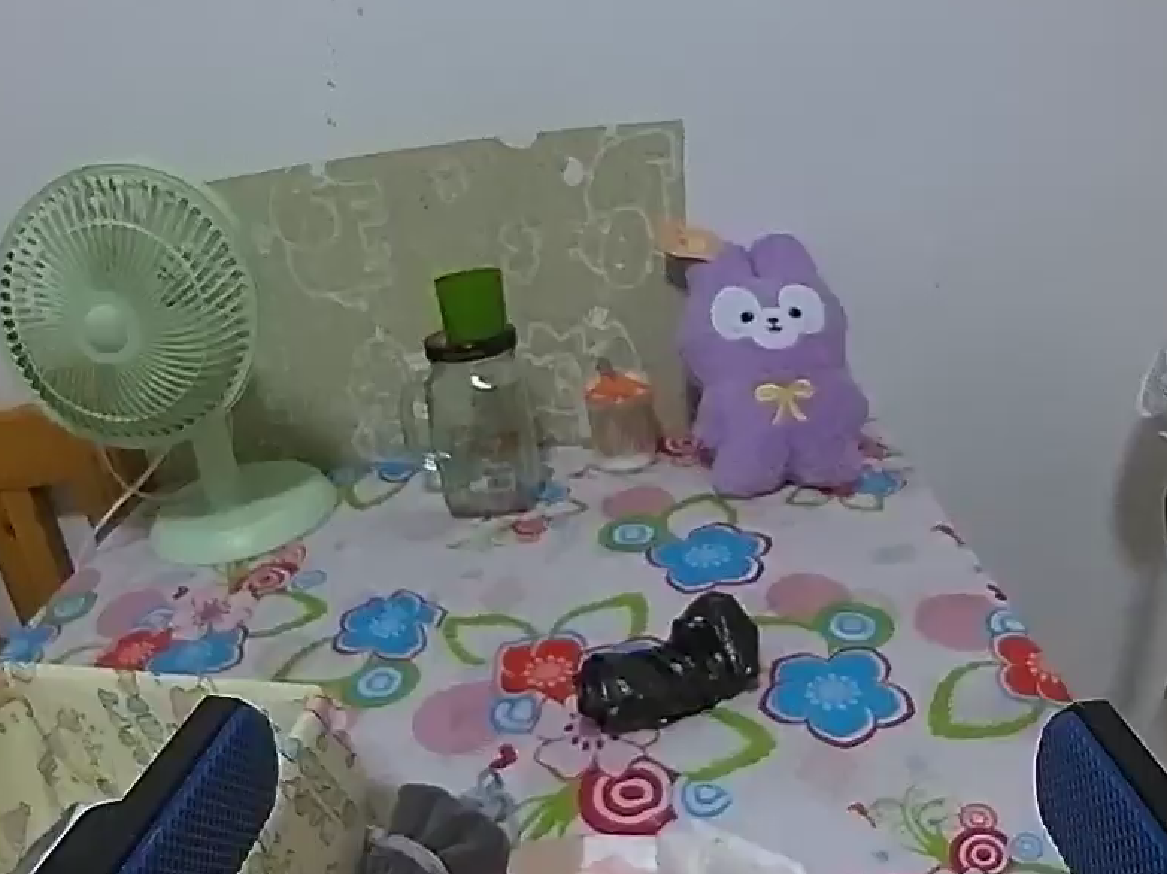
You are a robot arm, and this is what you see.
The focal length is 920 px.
If a hand at the photo's centre retreats from the purple plush bunny at (778,372), does it go left or right? left
Want the purple plush bunny at (778,372) farther from the image centre? Push it from which side, left or right? left
